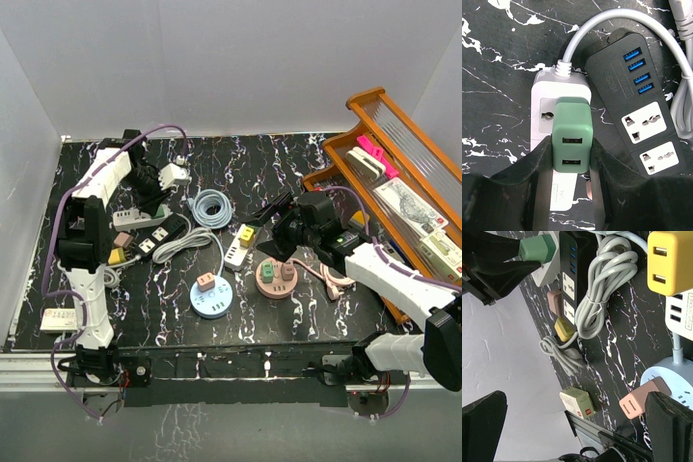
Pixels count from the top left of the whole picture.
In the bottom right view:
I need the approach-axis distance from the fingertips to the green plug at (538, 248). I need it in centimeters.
29.0 centimeters
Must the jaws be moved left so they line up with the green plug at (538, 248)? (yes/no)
yes
